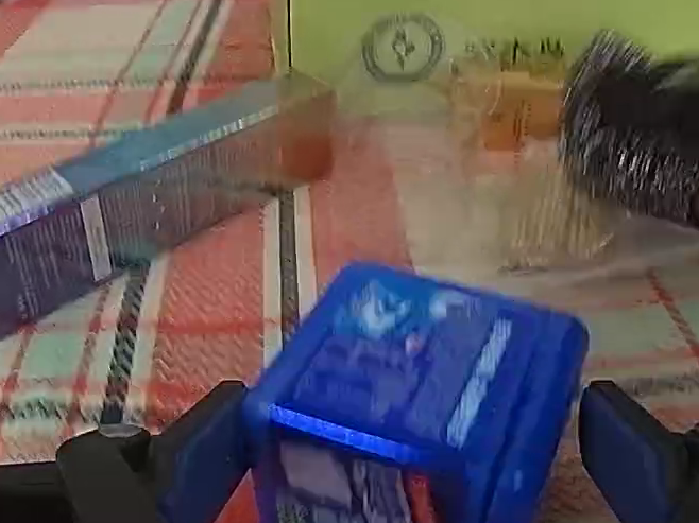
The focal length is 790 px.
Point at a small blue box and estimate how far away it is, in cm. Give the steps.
Location: (408, 421)
Opposite edges: (253, 390), (545, 480)
Size in the image = √((545 − 253)² + (480 − 390)²) = 306 px
Physical size ≈ 5.2 cm
Depth = focal length × physical size ÷ size in the image = 790 × 5.2 ÷ 306 = 13.4 cm
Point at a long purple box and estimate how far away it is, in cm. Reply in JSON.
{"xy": [54, 234], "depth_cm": 21.4}
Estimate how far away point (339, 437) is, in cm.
12.4
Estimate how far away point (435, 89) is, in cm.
33.3
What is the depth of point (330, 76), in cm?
31.9
